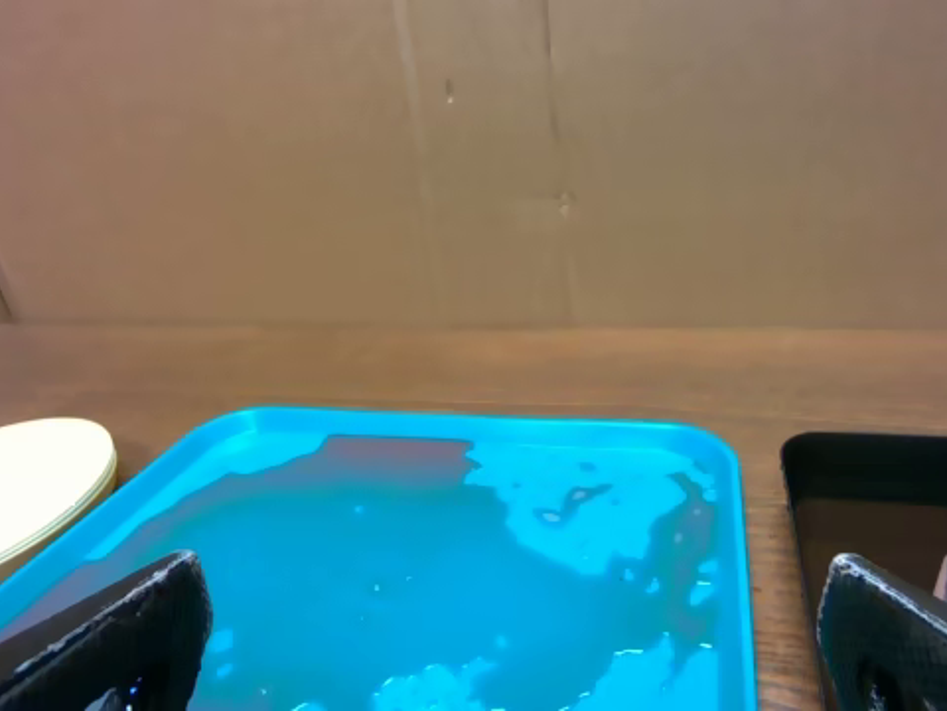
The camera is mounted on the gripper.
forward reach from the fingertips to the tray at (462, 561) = 20.7 centimeters
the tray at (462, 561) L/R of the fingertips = Left
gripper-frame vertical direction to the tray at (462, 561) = Down
